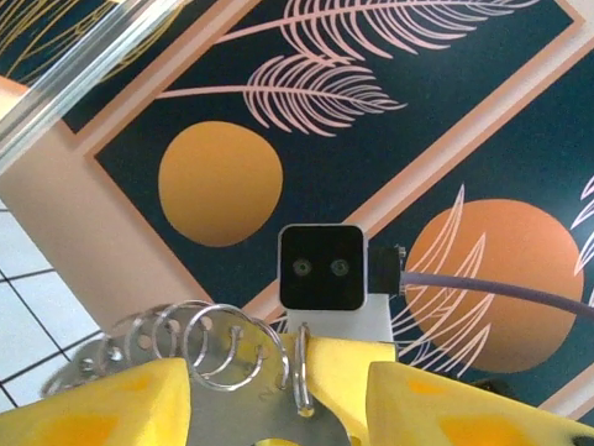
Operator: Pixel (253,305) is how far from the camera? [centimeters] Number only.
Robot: 68.6
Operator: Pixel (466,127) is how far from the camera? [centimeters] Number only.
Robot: 65.8
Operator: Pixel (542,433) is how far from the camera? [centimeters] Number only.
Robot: 6.8
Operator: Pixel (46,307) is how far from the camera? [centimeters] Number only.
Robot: 54.6
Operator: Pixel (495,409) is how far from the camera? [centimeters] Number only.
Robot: 7.4
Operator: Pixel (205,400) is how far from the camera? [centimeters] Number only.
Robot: 14.0
